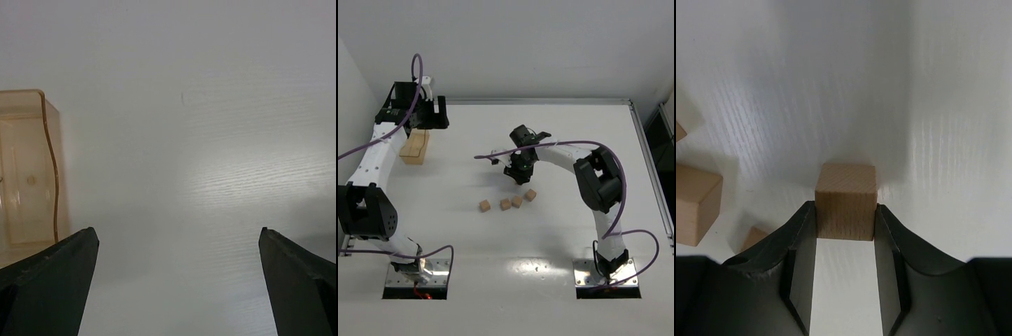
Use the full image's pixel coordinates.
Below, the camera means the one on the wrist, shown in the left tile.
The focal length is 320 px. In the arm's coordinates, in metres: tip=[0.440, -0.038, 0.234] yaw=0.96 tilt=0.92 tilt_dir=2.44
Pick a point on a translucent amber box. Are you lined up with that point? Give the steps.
Translucent amber box: at (4, 176)
Where the gripper would land if it went straight down: (162, 219)
Offset right in the picture ≈ -0.169 m
Offset up in the picture ≈ 0.049 m
Picture right, in the arm's axes = (cos(yaw), sin(yaw)) = (cos(0.96), sin(0.96)) = (0.574, 0.819)
Picture up, in the arm's axes = (-sin(yaw), cos(yaw)) = (-0.819, 0.574)
Move = offset right × picture right + offset up × picture up = -0.169 × (0.574, 0.819) + 0.049 × (-0.819, 0.574) = (-0.137, -0.110) m
New position = tip + move = (0.440, -0.038) + (-0.137, -0.110) = (0.303, -0.148) m
Distance to move = √((-0.137)² + (-0.110)²) = 0.176 m
Lined up (within 0.02 m)? 0.176 ≥ 0.02, so no
